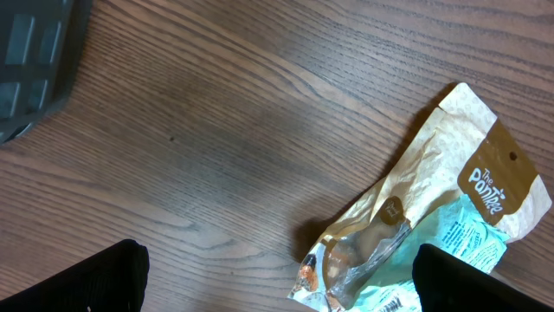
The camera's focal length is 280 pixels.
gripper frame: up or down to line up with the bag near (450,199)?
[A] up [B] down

[B] down

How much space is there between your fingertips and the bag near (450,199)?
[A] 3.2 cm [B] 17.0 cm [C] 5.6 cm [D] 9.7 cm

[B] 17.0 cm

